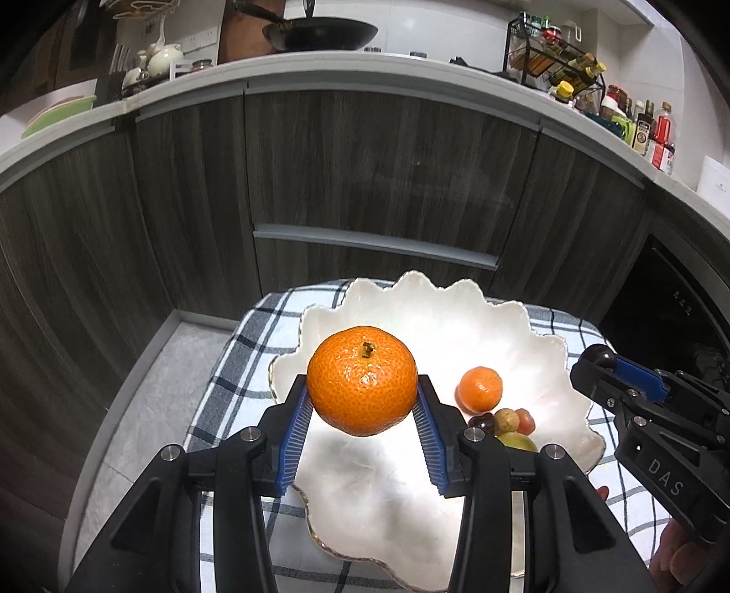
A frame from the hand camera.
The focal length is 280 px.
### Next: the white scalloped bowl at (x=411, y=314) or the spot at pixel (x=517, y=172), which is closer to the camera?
white scalloped bowl at (x=411, y=314)

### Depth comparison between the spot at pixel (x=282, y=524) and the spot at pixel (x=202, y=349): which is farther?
spot at pixel (x=202, y=349)

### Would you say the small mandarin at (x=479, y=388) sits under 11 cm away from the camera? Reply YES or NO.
NO

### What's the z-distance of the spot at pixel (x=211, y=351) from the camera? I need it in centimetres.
84.4

